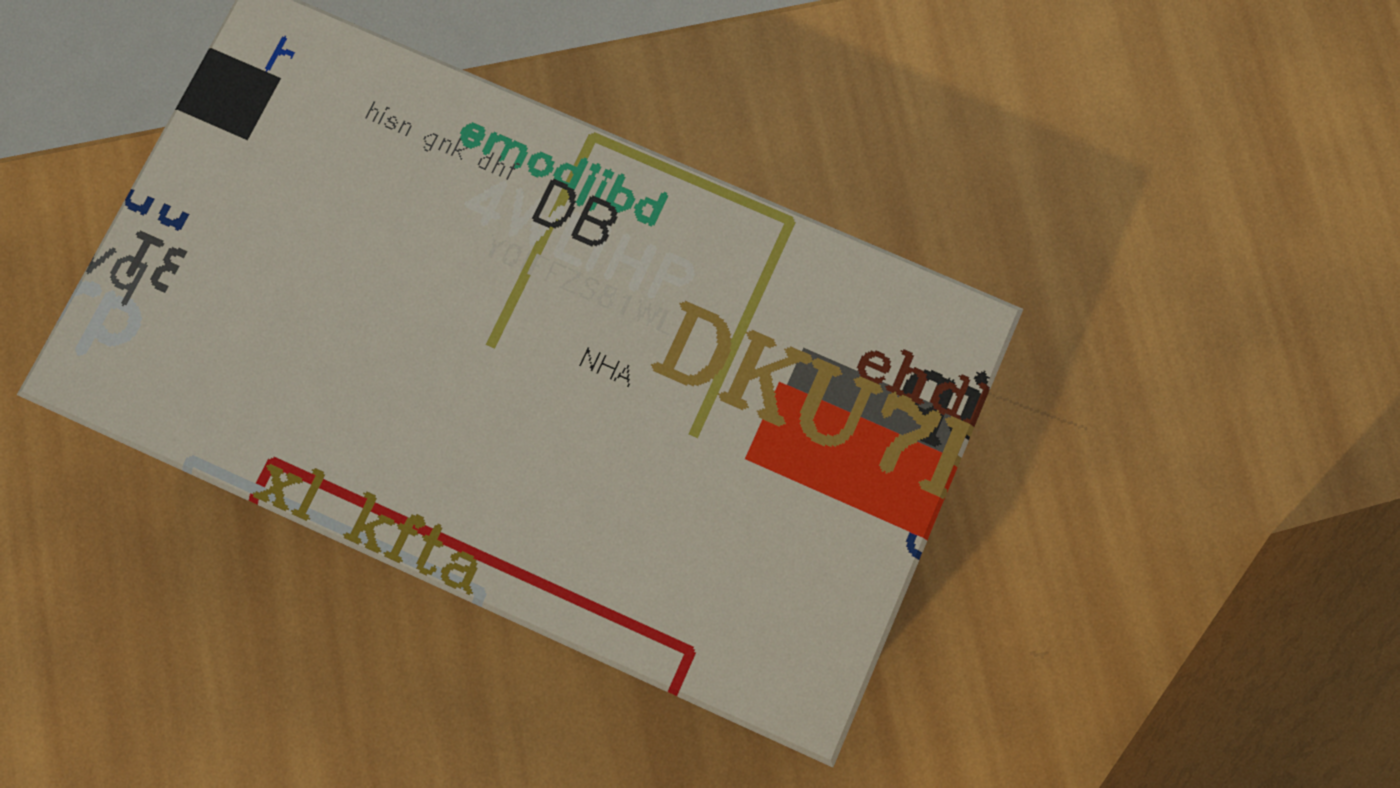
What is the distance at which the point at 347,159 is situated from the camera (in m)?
0.215

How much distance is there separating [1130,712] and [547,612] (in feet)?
0.406

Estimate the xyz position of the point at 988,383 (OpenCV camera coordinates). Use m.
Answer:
(0.041, -0.002, 0.209)

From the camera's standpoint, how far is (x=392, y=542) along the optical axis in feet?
0.669

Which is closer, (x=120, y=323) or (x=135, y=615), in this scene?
(x=120, y=323)

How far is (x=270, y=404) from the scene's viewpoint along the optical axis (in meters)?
0.208

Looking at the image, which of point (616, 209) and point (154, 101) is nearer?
point (616, 209)

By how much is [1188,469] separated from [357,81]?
168mm

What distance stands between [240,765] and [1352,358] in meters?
0.223

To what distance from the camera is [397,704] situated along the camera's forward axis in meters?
0.268

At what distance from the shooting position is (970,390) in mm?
209

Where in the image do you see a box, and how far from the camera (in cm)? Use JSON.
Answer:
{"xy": [532, 366], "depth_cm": 20.9}

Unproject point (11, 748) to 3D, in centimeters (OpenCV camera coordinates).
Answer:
(-12.5, 6.5, 26.6)

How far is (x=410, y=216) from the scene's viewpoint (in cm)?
21.4

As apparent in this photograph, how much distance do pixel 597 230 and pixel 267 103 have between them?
53 millimetres

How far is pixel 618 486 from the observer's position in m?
0.206

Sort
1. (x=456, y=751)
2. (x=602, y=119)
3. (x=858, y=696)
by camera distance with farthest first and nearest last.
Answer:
(x=602, y=119)
(x=456, y=751)
(x=858, y=696)

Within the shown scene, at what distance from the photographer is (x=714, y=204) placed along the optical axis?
0.214 m
